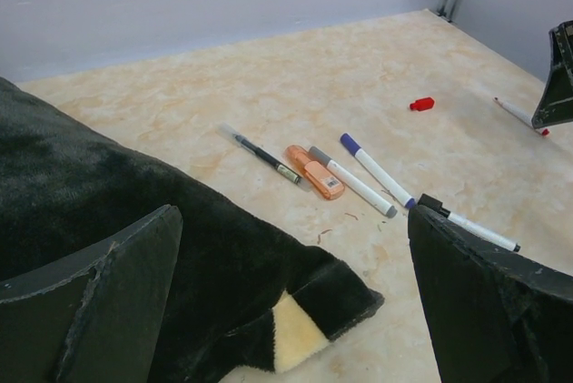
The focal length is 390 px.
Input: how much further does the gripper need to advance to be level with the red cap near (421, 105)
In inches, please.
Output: 12.8 inches
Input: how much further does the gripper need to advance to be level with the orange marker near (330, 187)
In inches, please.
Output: 6.5 inches
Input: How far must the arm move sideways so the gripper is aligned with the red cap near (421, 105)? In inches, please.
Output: Right 6.9 inches
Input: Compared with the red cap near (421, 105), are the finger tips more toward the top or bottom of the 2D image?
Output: Bottom
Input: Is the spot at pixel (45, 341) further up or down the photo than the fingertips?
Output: Down
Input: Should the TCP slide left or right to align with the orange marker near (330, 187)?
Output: Right
